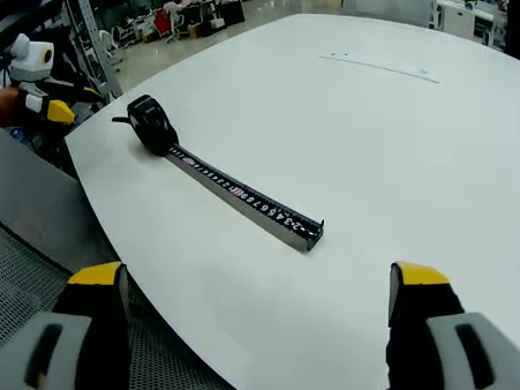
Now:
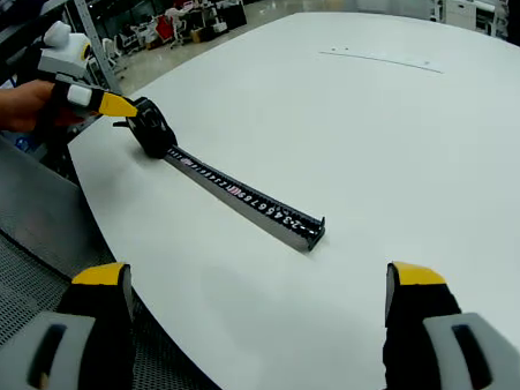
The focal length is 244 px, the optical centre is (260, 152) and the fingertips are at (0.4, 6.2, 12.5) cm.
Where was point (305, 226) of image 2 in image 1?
[305, 228]
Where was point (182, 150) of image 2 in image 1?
[184, 149]
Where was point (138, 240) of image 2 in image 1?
[141, 237]
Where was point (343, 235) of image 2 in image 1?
[341, 237]
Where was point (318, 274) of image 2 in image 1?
[317, 273]
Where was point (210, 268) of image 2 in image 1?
[213, 265]
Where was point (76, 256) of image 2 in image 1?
[78, 250]
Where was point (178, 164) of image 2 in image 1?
[180, 163]
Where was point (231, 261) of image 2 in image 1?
[233, 259]
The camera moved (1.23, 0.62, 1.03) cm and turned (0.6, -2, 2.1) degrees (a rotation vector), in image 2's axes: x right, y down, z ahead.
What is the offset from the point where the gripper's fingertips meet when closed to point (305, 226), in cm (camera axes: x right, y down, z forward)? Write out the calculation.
Same point in image 1: (305, 228)
Lens distortion: small
Without the rotation = (305, 228) rotated by (-0.6, 2, -2.1) degrees = (317, 230)
Shift in x = 317 - 305 = 12 px
Pixels from centre = 317 - 260 = 57 px
Depth = (focal length * move right - pixels from centre * move ahead) / shift = (244 * 1.23 - 57 * 1.03) / 12 = (300.12 - 58.71) / 12 = 241.41 / 12 = 20.1 cm
Right of the camera: about 3.9 cm
Down from the camera: about 6.3 cm
From the fingertips = (right, down, depth) - fingertips = (3.9, 6.3, 20.1) - (0.4, 6.2, 12.5) = (3.5, 0.1, 7.6) cm
Would the fingertips close on that exact spot? no
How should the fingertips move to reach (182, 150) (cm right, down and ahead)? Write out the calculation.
Same point in image 1: (184, 149)
Lens distortion: small
Without the rotation = (184, 149) rotated by (-0.6, 2, -2.1) degrees = (193, 154)
Shift in x = 193 - 182 = 11 px
Pixels from centre = 193 - 260 = -67 px
Depth = (focal length * move right - pixels from centre * move ahead) / shift = (244 * 1.23 - (-67) * 1.03) / 11 = (300.12 - (-69.01)) / 11 = 369.13 / 11 = 33.6 cm
Right of the camera: about -11.1 cm
Down from the camera: about -0.3 cm
From the fingertips = (right, down, depth) - fingertips = (-11.1, -0.3, 33.6) - (0.4, 6.2, 12.5) = (-11.5, -6.5, 21.1) cm
Would the fingertips close on that exact spot? no
